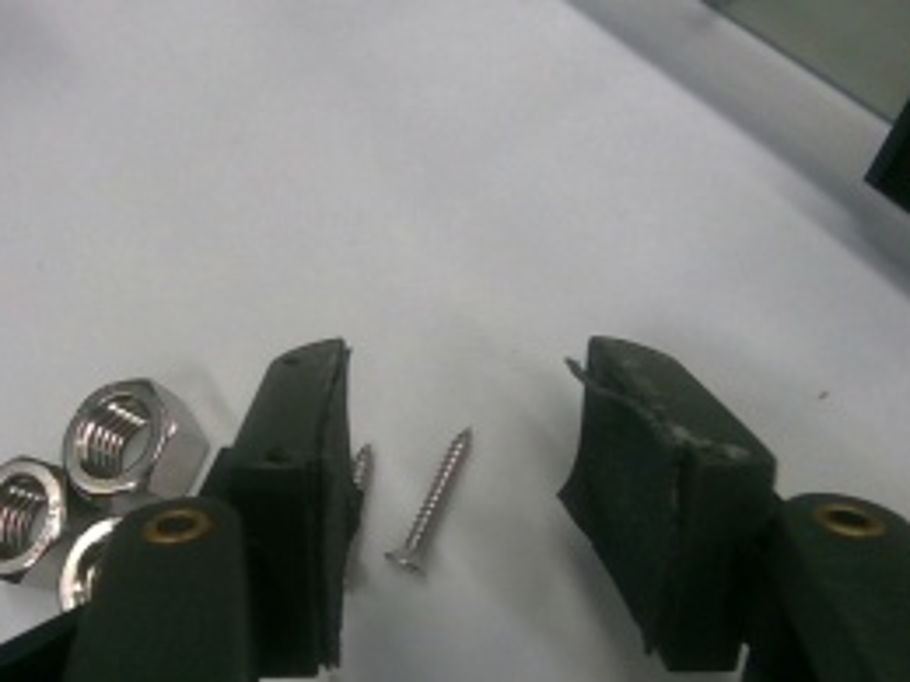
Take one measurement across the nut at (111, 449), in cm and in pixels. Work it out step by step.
Real size ≈ 2.3 cm
Endpoints: (63, 463), (198, 424)
Size in pixels = √((198 - 63)² + (463 - 424)²) = 141 px
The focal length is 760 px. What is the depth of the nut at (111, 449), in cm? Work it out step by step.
Depth = focal length · real size / size in pixels = 760 · 2.3 / 141 = 12.4 cm
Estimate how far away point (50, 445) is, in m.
0.14
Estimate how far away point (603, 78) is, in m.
0.14
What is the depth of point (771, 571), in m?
0.07
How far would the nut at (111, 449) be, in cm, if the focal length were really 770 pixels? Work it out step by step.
Depth = focal length · real size / size in pixels = 770 · 2.3 / 141 = 12.6 cm
